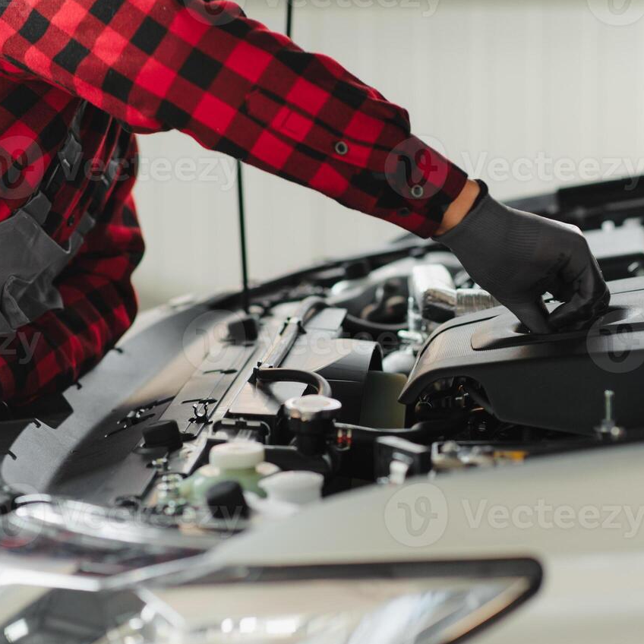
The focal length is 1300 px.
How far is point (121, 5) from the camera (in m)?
1.083
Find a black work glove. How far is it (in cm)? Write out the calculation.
Location: (529, 265)
Edge pixels: (462, 220), (603, 312)
Size in pixels = √((603 − 462)² + (312 − 220)²) = 168 px
Physical size ≈ 15.4 cm
Distance = focal length × physical size / size in pixels = 1300 × 15.4 / 168 = 119.2 cm
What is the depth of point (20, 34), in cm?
111.3
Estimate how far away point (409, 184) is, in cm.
114.7
